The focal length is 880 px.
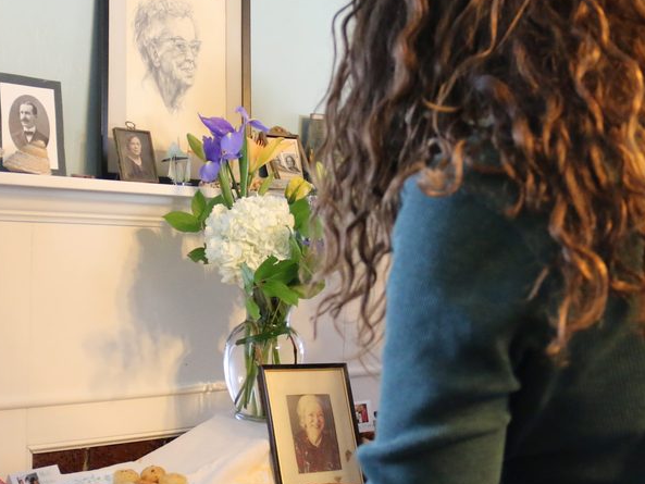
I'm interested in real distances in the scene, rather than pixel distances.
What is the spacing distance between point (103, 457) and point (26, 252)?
457 millimetres

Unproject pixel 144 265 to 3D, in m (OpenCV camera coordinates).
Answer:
(-0.38, 0.05, 1.84)

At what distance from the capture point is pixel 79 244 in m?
1.74

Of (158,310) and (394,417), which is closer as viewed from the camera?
(394,417)

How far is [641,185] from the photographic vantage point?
63cm

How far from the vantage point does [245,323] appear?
5.84 ft

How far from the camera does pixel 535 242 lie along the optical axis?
63 cm

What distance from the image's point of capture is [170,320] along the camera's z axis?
6.18 feet

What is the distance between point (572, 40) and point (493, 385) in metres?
0.26

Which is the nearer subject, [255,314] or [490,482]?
[490,482]

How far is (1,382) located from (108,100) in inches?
26.1

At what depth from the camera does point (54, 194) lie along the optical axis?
5.48 ft

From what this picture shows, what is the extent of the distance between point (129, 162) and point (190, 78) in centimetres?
30

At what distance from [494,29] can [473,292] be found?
20 cm

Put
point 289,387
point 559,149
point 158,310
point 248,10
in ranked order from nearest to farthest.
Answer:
1. point 559,149
2. point 289,387
3. point 158,310
4. point 248,10

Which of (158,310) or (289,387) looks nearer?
(289,387)

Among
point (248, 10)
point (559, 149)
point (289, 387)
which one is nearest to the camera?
point (559, 149)

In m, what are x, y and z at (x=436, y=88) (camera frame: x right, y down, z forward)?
(0.09, -0.12, 0.72)

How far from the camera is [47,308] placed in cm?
169

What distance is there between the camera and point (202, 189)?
1.86 meters

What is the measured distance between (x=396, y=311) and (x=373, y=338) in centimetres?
21

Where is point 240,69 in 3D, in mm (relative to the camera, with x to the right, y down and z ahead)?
(-203, -428, 2182)

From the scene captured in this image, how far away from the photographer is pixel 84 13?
192cm
